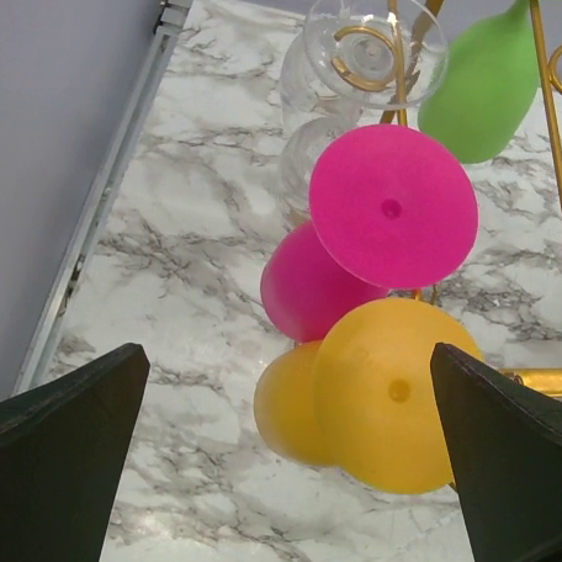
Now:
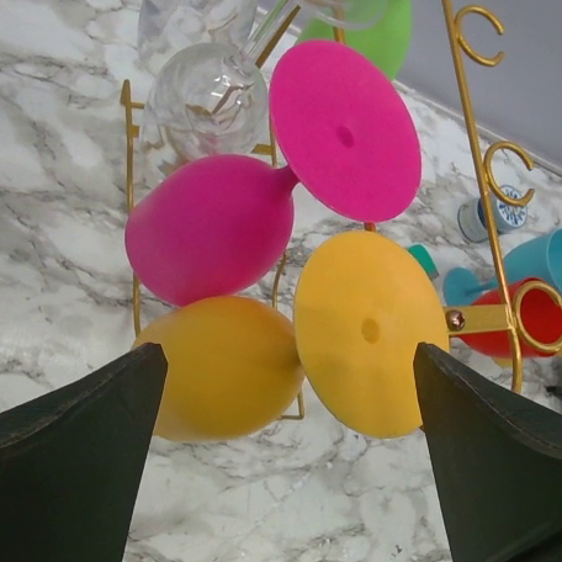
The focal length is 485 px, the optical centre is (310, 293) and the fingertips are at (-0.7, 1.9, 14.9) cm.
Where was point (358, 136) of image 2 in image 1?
[406, 206]
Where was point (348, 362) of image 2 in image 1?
[368, 420]
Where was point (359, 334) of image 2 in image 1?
[384, 393]
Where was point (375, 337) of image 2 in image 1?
[404, 397]
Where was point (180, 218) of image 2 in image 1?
[288, 275]
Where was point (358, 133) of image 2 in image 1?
[406, 204]
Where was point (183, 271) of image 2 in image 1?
[294, 317]
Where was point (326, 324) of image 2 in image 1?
[348, 384]
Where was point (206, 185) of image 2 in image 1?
[305, 247]
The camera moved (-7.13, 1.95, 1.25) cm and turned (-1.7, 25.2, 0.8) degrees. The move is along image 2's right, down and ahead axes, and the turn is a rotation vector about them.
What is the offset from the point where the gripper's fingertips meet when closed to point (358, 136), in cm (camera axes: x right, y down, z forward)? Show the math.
Match in image 1: (406, 206)
Lens distortion: small
Corrected for the turn = (406, 206) rotated by (1.7, -25.2, -0.8) degrees = (188, 190)
Shift in x = 188 - 358 = -170 px
Pixels from centre = 188 - 310 = -122 px
Depth = (focal length · move right - pixels from centre · move ahead) / shift = (485 · (-7.13) - (-122) · 1.25) / (-170) = (-3458.05 - (-152.5)) / (-170) = -3305.55 / (-170) = 19.4 cm
Right of the camera = (x - centre x) · depth / focal length = (358 - 310) · 19.4 / 485 = 1.9 cm
Down from the camera = (y - centre y) · depth / focal length = (136 - 293) · 19.4 / 485 = -6.3 cm
Offset = (right, down, depth) - fingertips = (1.9, -6.3, 19.4) - (-0.7, 1.9, 14.9) = (2.6, -8.2, 4.5) cm
Would closing now pinch that exact spot? no
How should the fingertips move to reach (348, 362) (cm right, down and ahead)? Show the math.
Match in image 1: (368, 420)
Lens distortion: small
Corrected for the turn = (368, 420) rotated by (1.7, -25.2, -0.8) degrees = (151, 411)
Shift in x = 151 - 348 = -197 px
Pixels from centre = 151 - 310 = -159 px
Depth = (focal length · move right - pixels from centre · move ahead) / shift = (485 · (-7.13) - (-159) · 1.25) / (-197) = (-3458.05 - (-198.75)) / (-197) = -3259.3 / (-197) = 16.5 cm
Right of the camera = (x - centre x) · depth / focal length = (348 - 310) · 16.5 / 485 = 1.3 cm
Down from the camera = (y - centre y) · depth / focal length = (362 - 293) · 16.5 / 485 = 2.3 cm
Offset = (right, down, depth) - fingertips = (1.3, 2.3, 16.5) - (-0.7, 1.9, 14.9) = (2.0, 0.4, 1.6) cm
Would closing now pinch that exact spot? maybe
